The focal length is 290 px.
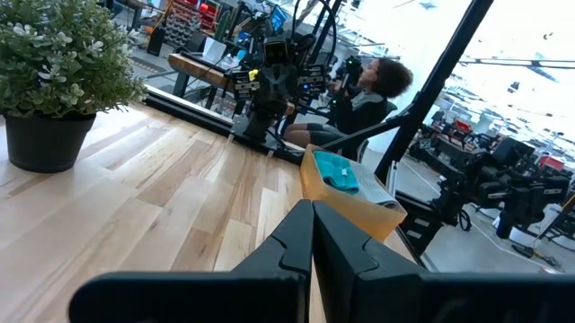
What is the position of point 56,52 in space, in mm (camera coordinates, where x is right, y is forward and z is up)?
(-222, 273, 107)

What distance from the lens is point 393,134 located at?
796 mm

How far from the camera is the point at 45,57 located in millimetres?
273

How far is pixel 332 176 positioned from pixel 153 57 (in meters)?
4.564

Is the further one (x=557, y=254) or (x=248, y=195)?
(x=557, y=254)

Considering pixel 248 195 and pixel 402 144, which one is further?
pixel 402 144

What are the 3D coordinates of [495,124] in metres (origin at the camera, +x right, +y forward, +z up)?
(2.820, 3.947, 0.554)

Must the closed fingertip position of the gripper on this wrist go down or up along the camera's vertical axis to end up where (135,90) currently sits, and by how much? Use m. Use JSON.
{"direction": "up", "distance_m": 0.111}

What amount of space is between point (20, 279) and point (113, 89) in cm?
20.5

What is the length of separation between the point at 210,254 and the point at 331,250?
30.7 cm

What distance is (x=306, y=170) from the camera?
68.8 cm

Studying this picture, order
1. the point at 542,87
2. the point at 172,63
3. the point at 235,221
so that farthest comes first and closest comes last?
1. the point at 542,87
2. the point at 172,63
3. the point at 235,221

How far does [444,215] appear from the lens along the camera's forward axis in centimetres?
88.0

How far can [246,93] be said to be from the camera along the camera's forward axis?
0.685 metres

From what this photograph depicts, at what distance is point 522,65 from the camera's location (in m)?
3.698

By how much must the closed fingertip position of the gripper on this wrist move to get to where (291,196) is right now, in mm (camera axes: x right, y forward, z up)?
(-6, 490, -47)

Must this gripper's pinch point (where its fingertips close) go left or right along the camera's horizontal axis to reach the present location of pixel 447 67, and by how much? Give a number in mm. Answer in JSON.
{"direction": "right", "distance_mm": 376}

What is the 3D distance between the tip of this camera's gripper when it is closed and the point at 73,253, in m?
0.280

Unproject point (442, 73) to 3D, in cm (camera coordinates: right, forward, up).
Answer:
(37.6, 71.0, 22.5)

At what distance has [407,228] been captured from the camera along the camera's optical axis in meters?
0.860

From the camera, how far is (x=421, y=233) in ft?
2.858

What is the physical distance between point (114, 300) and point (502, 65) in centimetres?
487.0

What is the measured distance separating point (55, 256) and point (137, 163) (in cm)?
21.9

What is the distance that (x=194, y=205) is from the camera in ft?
1.411

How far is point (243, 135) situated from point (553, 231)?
5.043 m

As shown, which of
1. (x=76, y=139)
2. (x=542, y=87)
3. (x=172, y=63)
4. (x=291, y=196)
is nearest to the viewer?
(x=76, y=139)
